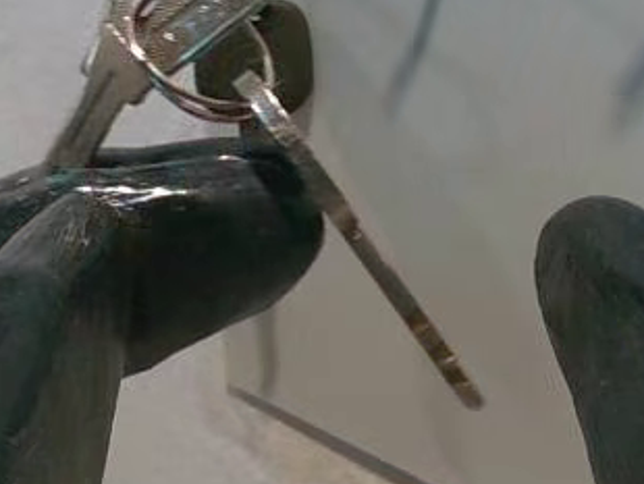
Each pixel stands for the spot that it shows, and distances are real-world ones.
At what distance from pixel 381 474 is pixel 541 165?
0.120 metres

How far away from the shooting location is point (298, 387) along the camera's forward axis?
286mm

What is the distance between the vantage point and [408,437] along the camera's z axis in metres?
0.249

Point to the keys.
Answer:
(175,9)

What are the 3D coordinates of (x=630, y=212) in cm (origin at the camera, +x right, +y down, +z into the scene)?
(3.4, -0.3, 9.3)

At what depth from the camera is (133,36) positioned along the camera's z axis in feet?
0.346

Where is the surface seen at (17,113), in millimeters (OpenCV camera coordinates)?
(-157, -66, 417)

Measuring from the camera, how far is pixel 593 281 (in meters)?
0.088

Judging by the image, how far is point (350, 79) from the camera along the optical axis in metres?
0.228

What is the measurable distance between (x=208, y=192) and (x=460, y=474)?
15.7 cm

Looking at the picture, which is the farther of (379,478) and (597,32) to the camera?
(379,478)

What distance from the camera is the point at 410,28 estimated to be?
8.19 inches

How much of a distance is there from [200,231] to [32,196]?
23mm

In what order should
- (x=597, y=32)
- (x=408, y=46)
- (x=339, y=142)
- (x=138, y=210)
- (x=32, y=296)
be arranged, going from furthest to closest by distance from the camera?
(x=339, y=142) → (x=408, y=46) → (x=597, y=32) → (x=138, y=210) → (x=32, y=296)

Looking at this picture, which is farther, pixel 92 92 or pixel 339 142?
pixel 339 142

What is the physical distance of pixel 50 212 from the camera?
3.64 inches

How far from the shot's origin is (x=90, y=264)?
0.267ft

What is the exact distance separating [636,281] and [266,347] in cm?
22.4
